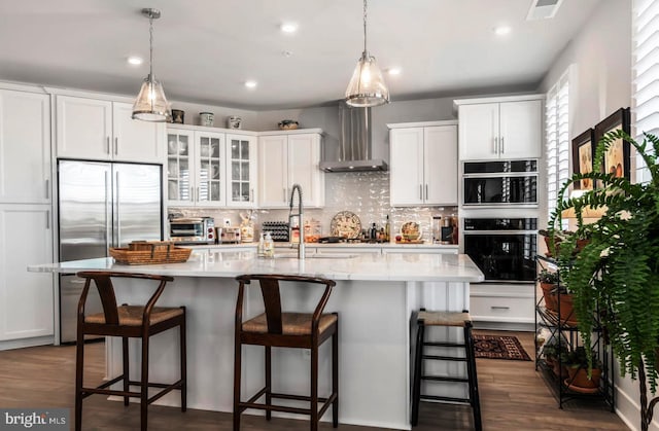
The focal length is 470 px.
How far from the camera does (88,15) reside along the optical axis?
3354 mm

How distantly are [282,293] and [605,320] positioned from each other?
5.70 feet

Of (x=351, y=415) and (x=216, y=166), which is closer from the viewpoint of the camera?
(x=351, y=415)

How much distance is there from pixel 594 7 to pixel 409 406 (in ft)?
9.74

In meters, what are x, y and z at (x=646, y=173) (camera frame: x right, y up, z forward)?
(1.70, 0.23, 2.50)

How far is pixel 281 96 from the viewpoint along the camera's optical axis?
18.2 ft

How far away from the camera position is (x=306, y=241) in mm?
5902

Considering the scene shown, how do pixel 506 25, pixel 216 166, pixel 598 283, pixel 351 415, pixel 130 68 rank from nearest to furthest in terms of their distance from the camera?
pixel 598 283 → pixel 351 415 → pixel 506 25 → pixel 130 68 → pixel 216 166

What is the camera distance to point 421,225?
5695 millimetres

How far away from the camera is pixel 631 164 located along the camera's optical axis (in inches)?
106

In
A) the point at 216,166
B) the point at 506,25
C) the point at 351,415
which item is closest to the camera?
the point at 351,415

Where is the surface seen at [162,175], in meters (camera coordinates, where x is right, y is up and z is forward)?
(-1.82, 0.44, 5.07)

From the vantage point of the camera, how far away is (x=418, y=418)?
2.76 meters

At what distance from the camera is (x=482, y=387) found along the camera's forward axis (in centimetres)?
329

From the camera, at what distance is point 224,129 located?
582cm

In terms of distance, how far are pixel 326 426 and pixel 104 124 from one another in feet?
12.4

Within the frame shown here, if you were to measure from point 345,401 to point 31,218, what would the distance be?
3.65m

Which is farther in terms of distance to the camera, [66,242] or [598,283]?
[66,242]

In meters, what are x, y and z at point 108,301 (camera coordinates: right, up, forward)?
(-1.17, -0.46, 2.47)

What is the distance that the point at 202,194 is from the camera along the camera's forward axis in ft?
18.5

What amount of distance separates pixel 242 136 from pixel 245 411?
375 cm

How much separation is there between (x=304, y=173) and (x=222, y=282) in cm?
309
